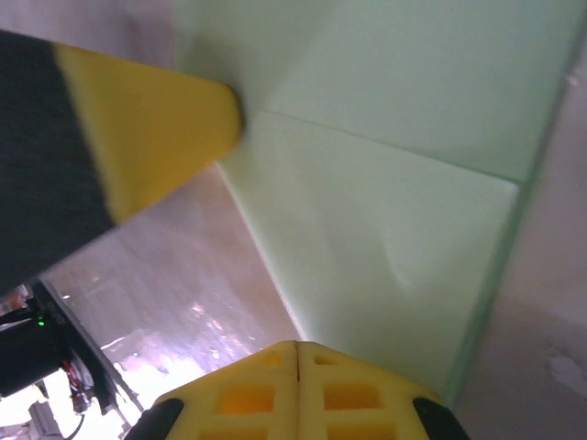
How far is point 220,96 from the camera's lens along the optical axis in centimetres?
8.8

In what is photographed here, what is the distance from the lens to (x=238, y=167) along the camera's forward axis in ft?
0.338

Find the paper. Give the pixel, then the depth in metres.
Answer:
(394,192), 0.072 metres

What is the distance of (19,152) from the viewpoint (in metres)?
0.067

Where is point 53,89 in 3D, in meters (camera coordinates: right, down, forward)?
(-0.044, -0.025, 0.065)

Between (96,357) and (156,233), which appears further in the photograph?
(96,357)

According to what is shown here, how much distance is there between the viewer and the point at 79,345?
0.341 m

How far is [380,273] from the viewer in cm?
8.1

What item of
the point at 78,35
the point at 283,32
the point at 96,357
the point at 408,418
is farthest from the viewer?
the point at 96,357

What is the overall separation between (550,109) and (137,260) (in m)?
0.177

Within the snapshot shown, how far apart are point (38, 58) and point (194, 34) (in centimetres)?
4.6

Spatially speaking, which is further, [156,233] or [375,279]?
[156,233]

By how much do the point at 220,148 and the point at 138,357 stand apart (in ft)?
0.635

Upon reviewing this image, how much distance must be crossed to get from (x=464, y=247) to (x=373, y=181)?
22mm

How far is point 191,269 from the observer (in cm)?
14.3

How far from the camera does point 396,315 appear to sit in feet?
0.266

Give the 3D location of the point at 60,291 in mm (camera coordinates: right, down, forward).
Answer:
(-224, 65, 343)

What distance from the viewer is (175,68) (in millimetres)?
110
